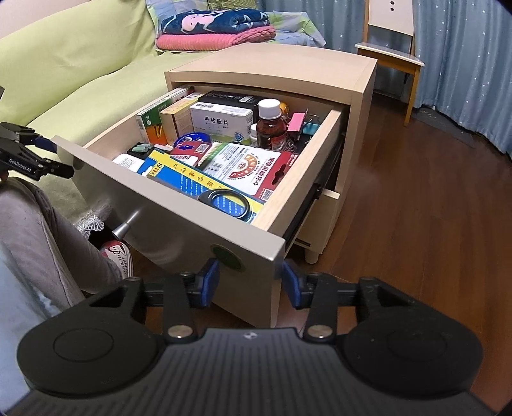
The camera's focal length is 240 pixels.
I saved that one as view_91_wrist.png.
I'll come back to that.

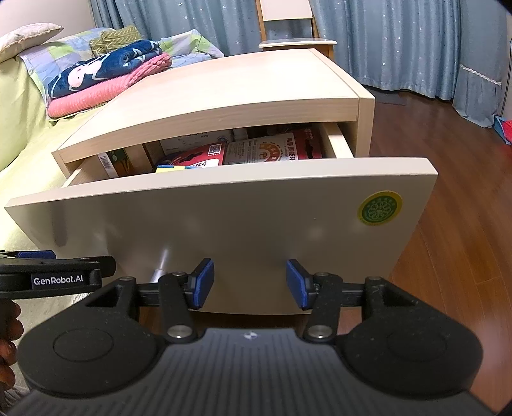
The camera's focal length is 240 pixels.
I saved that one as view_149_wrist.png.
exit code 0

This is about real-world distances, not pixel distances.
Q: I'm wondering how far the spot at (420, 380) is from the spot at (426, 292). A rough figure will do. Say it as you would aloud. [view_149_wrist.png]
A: sixty-five centimetres
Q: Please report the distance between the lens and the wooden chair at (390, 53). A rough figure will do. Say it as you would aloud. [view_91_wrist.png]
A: ninety-five centimetres
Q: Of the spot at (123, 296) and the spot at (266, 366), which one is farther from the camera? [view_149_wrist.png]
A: the spot at (123, 296)
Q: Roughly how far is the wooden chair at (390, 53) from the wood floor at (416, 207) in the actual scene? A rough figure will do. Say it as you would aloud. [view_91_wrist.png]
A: eighty-six centimetres
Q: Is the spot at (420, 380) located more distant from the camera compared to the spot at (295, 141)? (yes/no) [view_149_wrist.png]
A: no
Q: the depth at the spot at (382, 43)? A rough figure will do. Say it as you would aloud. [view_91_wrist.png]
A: one hundred twenty-one centimetres
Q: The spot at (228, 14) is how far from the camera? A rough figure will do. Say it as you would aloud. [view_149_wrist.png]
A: one hundred seventeen centimetres
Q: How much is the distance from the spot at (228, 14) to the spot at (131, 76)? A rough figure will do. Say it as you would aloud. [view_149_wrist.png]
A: ninety-seven centimetres
